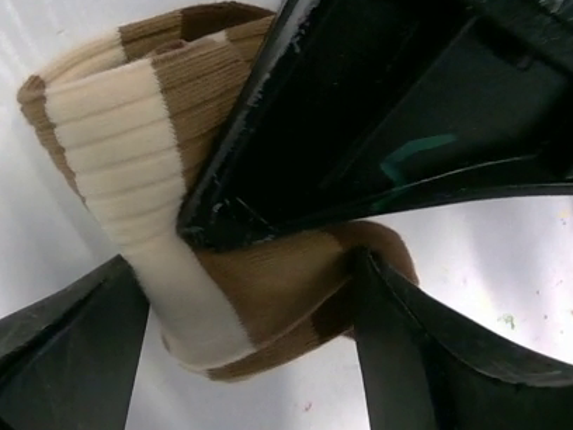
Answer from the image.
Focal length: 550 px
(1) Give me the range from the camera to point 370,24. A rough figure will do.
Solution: Its depth is about 4 inches.
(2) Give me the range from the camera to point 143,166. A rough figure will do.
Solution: Its depth is about 5 inches.
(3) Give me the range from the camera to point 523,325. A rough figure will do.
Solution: Its depth is about 9 inches.
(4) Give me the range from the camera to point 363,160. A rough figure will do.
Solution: Its depth is about 5 inches.
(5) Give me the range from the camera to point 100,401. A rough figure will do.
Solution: Its depth is about 4 inches.
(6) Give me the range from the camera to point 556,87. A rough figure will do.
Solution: Its depth is about 4 inches.
